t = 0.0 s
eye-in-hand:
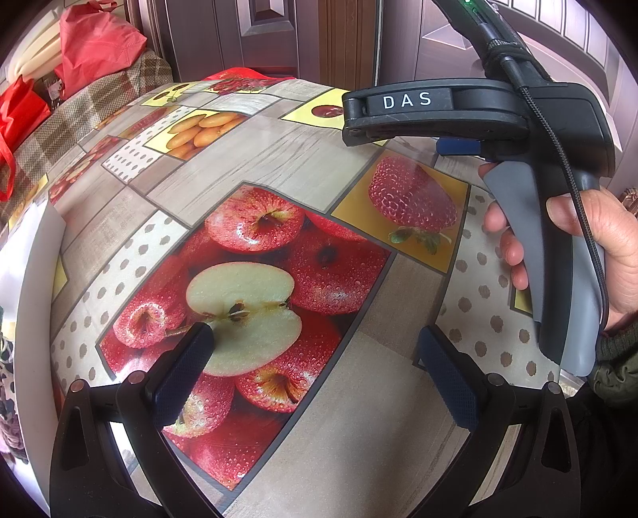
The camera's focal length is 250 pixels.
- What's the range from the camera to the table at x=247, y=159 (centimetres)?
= 19.3
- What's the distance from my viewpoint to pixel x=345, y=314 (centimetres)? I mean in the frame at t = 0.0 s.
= 11.8
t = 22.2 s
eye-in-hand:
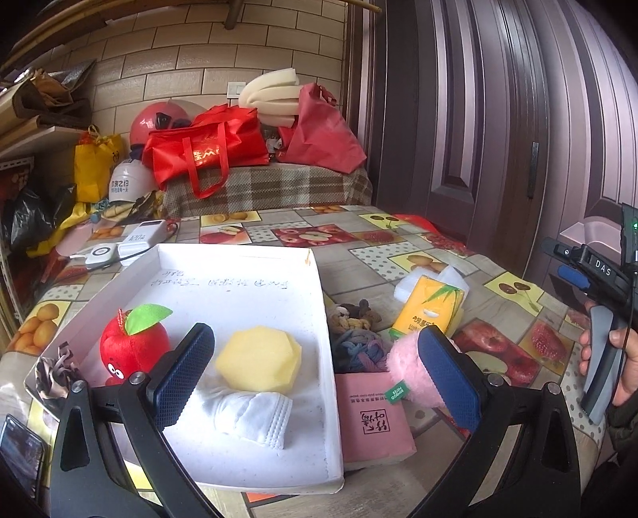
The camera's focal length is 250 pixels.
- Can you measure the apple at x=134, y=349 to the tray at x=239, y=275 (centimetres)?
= 21.2
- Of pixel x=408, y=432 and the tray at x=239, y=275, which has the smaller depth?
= pixel x=408, y=432
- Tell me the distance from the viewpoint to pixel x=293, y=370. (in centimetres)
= 17.1
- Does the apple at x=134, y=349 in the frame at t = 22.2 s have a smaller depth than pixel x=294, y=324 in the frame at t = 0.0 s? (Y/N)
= N
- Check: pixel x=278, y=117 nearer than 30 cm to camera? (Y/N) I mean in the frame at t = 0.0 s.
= Y
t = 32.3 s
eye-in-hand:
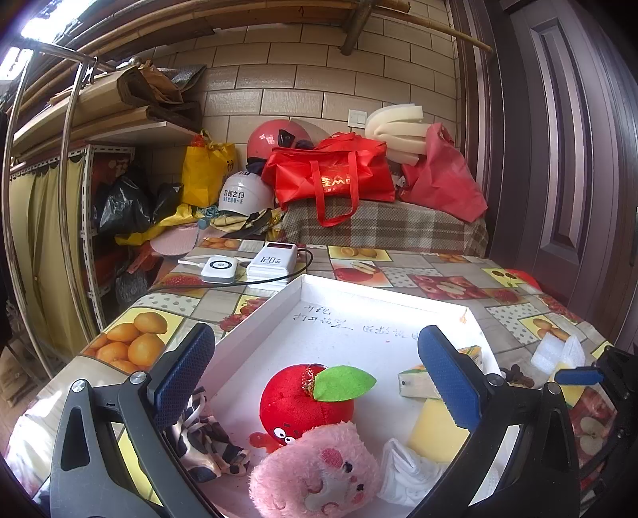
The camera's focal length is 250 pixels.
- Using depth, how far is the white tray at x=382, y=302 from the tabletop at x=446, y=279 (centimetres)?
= 27.3
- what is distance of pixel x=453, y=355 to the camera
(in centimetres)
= 7.9
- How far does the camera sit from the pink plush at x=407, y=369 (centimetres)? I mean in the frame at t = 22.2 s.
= 15.2
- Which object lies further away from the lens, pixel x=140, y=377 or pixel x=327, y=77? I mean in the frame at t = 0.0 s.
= pixel x=327, y=77
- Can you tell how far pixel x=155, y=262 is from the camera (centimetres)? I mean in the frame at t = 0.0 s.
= 13.8
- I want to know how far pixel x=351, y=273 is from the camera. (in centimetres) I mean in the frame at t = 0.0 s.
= 13.1
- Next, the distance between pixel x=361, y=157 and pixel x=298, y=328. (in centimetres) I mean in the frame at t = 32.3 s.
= 59.2
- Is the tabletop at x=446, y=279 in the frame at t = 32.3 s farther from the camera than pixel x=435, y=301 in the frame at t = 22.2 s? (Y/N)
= Y
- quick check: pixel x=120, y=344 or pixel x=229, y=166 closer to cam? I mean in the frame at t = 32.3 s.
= pixel x=120, y=344
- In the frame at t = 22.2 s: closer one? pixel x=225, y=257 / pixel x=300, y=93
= pixel x=225, y=257
